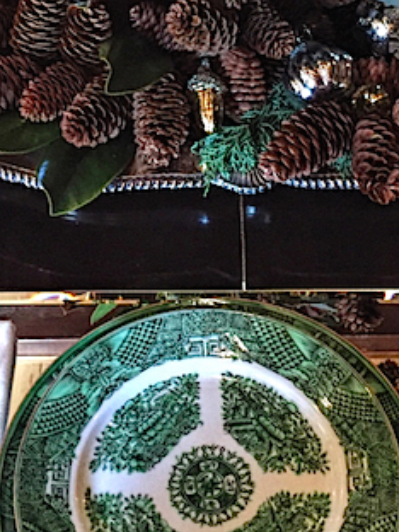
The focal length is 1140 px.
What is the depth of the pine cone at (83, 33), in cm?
85.1
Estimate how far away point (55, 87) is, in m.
0.834
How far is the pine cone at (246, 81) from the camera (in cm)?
86.2
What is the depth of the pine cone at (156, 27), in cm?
86.5
